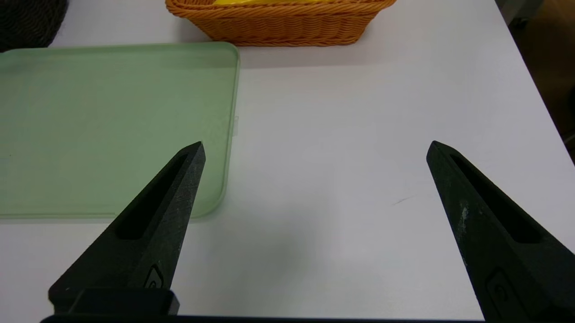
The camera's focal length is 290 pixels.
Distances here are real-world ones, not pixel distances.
- Measure the straight-line distance from point (166, 106) to point (234, 198). Reply in plain English.
- Estimated: 0.168 meters.
- Report the depth value at point (221, 168). Reply in plain English.
- Close to 0.351 meters.
- Estimate how far from the lens point (166, 106) is. Reply in plain English.
- Around 0.396 meters.
- Say the depth of point (298, 35). Reply in plain English.
- Approximately 0.414 meters.
